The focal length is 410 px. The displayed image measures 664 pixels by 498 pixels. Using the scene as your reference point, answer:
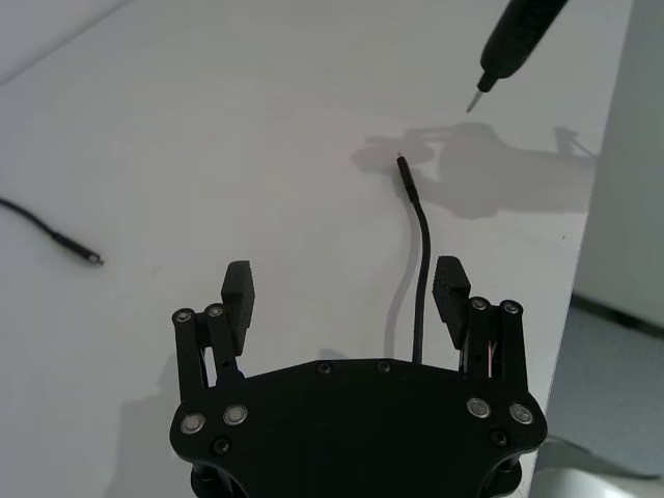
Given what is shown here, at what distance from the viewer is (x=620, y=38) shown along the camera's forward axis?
44.1cm

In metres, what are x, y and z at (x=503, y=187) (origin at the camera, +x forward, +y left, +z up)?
(0.310, -0.131, 0.048)

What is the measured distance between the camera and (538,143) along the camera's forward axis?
0.337m

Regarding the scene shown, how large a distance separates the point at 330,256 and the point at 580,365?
3.786 feet

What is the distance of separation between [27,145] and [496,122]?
0.401m

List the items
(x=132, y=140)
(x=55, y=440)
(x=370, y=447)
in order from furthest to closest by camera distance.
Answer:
(x=132, y=140) > (x=55, y=440) > (x=370, y=447)

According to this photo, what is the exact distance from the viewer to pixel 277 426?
10.1 cm

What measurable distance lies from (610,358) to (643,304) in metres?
0.176

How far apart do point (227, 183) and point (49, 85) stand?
235mm

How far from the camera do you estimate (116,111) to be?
0.367 meters

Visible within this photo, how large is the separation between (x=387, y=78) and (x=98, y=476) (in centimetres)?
38.0

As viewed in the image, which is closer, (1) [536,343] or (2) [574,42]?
(1) [536,343]

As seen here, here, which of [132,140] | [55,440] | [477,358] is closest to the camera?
[477,358]

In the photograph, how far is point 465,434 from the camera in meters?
0.098

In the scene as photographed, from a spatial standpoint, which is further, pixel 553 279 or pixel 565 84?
pixel 565 84

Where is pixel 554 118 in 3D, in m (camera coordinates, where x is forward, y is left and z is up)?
(0.356, -0.197, 0.116)

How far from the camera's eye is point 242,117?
360 millimetres

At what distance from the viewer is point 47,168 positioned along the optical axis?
0.326 metres

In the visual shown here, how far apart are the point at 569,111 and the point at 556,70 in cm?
6.7

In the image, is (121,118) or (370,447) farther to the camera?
(121,118)

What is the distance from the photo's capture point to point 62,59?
1.368 feet

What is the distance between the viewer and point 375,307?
25.7 centimetres

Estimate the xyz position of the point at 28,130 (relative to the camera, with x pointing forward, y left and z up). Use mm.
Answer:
(353, 265, 105)
